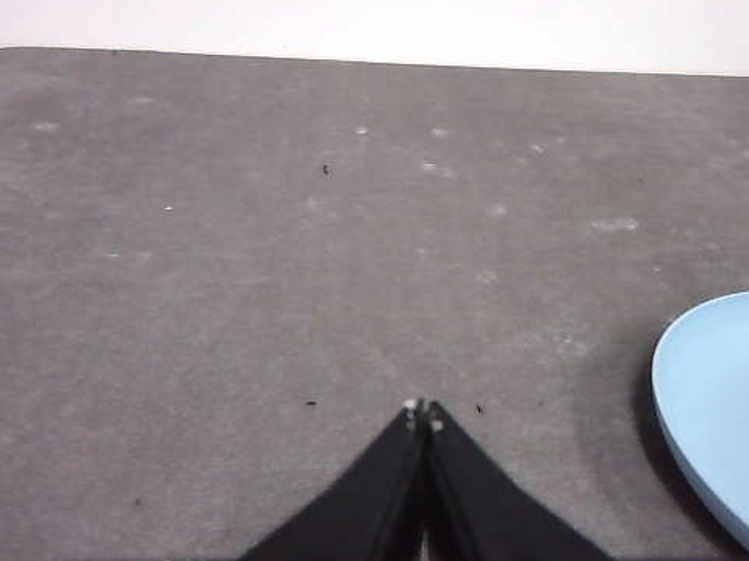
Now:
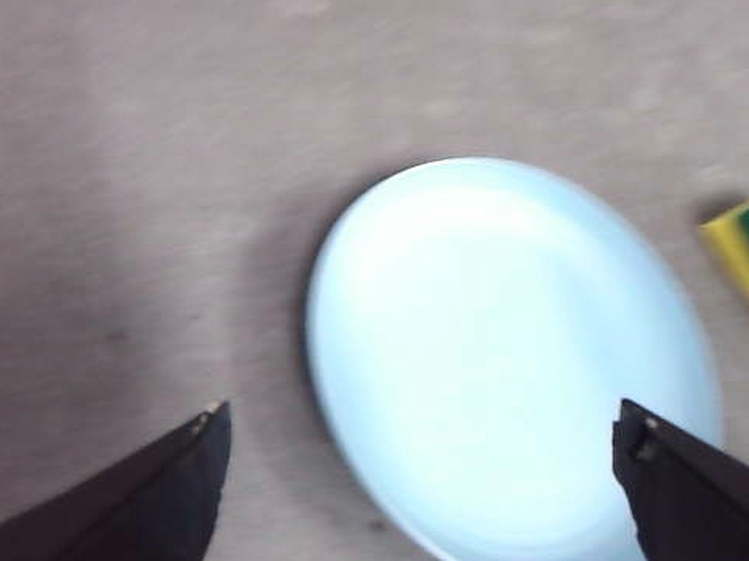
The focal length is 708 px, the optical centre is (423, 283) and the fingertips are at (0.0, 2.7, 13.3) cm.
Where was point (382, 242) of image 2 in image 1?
[717, 351]
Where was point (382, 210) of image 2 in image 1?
[713, 323]
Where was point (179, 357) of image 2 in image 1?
[528, 428]
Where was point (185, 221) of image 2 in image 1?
[530, 342]
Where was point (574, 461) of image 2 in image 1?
out of view
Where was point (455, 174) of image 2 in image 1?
out of view
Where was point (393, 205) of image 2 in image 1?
[725, 322]
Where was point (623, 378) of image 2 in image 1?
out of view
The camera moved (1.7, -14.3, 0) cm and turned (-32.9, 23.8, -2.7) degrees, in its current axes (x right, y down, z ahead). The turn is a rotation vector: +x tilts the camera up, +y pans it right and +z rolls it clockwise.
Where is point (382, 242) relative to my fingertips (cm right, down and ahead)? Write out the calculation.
In image 1: (717, 351)
Lens distortion: small
With the camera's turn undone = (717, 351) rotated by (32.9, -23.8, 2.7) degrees = (421, -70)
Parallax in y = -70 - 242 = -312 px
Pixels from centre = -70 - 283 = -353 px
Depth = (focal length * move down - pixels from centre * move ahead) / parallax = (708 * (-14.3) - (-353) * 0) / (-312) = (-10124.4 - 0) / (-312) = -10124.4 / (-312) = 32.4 cm
Right of the camera = (x - centre x) * depth / focal length = (382 - 423) * 32.4 / 708 = -1.9 cm
Down from the camera = (y - centre y) * depth / focal length = (242 - 283) * 32.4 / 708 = -1.9 cm
Offset = (right, down, depth) - fingertips = (-1.9, -1.9, 32.4) - (0.0, 2.7, 13.3) = (-1.9, -4.6, 19.1) cm
Between the fingers? no
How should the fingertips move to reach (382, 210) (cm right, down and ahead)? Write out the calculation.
In image 1: (713, 323)
Lens distortion: small
With the camera's turn undone = (713, 323) rotated by (32.9, -23.8, 2.7) degrees = (422, -103)
Parallax in y = -103 - 210 = -313 px
Pixels from centre = -103 - 283 = -386 px
Depth = (focal length * move down - pixels from centre * move ahead) / parallax = (708 * (-14.3) - (-386) * 0) / (-313) = (-10124.4 - 0) / (-313) = -10124.4 / (-313) = 32.3 cm
Right of the camera = (x - centre x) * depth / focal length = (382 - 423) * 32.3 / 708 = -1.9 cm
Down from the camera = (y - centre y) * depth / focal length = (210 - 283) * 32.3 / 708 = -3.3 cm
Offset = (right, down, depth) - fingertips = (-1.9, -3.3, 32.3) - (0.0, 2.7, 13.3) = (-1.9, -6.0, 19.0) cm
Between the fingers? no
